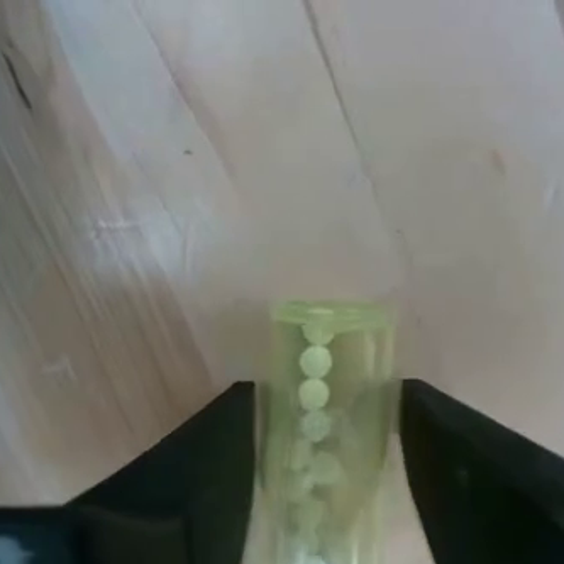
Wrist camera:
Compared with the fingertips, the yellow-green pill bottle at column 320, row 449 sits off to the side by 0.3 centimeters left.
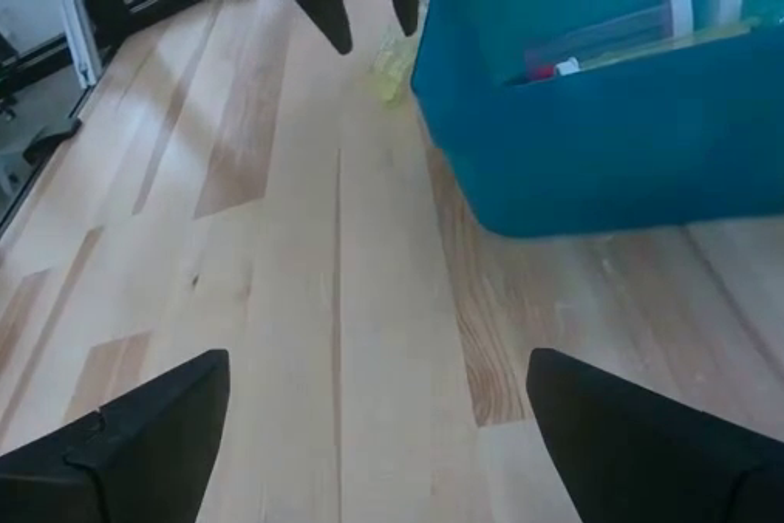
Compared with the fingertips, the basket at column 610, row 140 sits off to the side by 6.9 centimeters right.
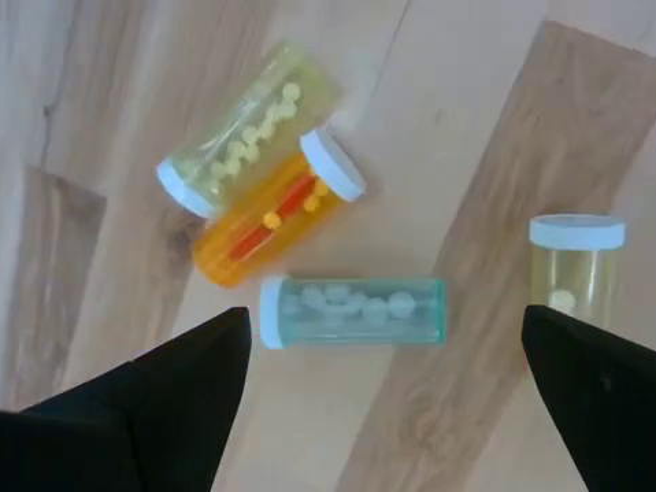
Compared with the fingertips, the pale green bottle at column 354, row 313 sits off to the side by 0.9 centimeters left.
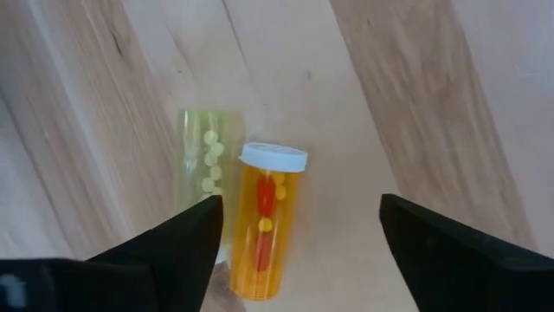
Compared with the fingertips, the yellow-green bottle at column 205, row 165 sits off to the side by 4.5 centimeters left.
